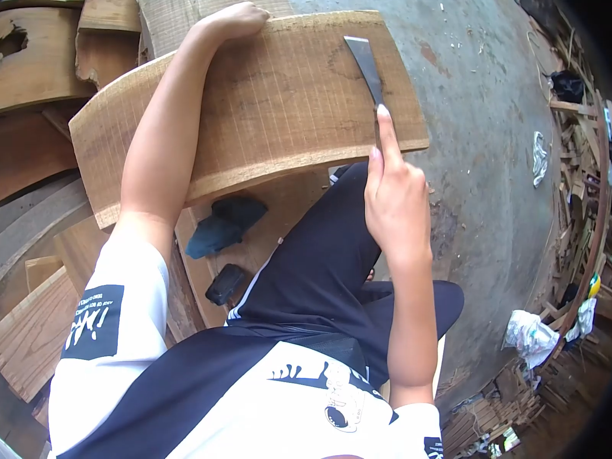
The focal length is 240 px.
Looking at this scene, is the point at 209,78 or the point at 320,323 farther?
the point at 320,323

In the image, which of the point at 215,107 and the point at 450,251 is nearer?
the point at 215,107

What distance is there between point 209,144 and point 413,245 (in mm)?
263

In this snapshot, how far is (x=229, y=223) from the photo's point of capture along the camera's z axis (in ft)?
1.397

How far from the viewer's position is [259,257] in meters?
0.523

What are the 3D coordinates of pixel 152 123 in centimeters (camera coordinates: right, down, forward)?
(-15.1, -10.9, 18.3)

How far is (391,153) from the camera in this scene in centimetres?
23.5

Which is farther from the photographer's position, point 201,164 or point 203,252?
point 203,252

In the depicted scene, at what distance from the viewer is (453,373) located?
1.507m

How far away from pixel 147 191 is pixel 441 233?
43.95 inches

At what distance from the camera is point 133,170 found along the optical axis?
0.191 m

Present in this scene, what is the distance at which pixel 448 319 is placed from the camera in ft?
1.689

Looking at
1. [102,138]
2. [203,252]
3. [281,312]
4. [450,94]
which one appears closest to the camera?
[102,138]

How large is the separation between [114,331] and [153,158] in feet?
0.543

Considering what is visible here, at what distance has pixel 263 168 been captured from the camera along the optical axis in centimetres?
28.7

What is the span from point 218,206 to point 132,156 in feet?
0.810

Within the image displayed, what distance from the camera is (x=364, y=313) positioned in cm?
46.5

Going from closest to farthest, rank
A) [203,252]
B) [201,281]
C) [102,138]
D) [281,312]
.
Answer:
[102,138], [281,312], [203,252], [201,281]

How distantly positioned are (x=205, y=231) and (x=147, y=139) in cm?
25.1

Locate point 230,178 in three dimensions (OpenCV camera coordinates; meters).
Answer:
(-0.094, -0.065, 0.283)

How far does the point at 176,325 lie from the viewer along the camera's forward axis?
1.830 feet

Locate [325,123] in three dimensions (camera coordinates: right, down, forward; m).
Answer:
(0.028, -0.137, 0.283)

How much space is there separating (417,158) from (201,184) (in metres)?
0.850
